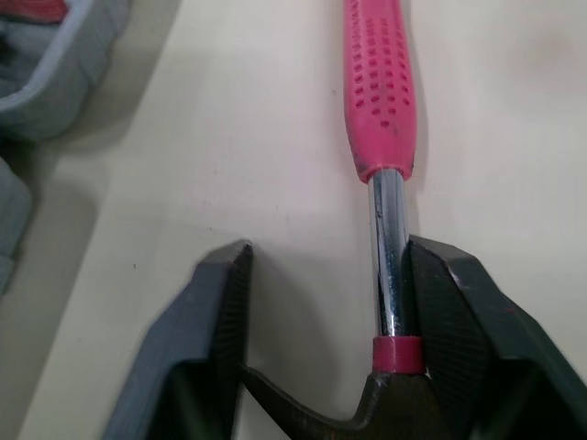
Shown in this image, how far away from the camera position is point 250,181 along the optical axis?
0.361ft

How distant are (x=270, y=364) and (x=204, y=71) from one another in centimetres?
10.1

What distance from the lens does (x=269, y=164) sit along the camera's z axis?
0.112m

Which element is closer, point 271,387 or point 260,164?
point 271,387

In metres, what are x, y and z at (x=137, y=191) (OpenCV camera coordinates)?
(-0.048, -0.009, 0.110)

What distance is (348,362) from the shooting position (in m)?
0.090

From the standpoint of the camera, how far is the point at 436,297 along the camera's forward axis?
0.073 metres

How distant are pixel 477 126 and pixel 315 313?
0.079m

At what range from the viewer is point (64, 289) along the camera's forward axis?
0.099 metres

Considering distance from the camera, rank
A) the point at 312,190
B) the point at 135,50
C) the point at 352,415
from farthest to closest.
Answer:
the point at 135,50 > the point at 312,190 > the point at 352,415

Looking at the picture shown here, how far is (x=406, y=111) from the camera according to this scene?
0.098 m

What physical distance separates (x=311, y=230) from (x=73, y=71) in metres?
0.088

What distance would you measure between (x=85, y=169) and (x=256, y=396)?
8.7 centimetres

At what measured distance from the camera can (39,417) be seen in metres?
0.087

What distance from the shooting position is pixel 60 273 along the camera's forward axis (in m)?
0.100

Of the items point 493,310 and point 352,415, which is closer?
point 493,310

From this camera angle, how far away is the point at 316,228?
0.341 feet

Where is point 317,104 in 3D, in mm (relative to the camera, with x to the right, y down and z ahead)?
(8, -39, 121)

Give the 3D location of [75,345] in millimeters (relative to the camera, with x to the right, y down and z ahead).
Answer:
(-57, 33, 93)

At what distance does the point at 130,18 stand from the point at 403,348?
151 mm

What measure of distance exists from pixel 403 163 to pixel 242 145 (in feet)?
0.166

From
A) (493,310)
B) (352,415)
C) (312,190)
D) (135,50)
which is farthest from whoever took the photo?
(135,50)
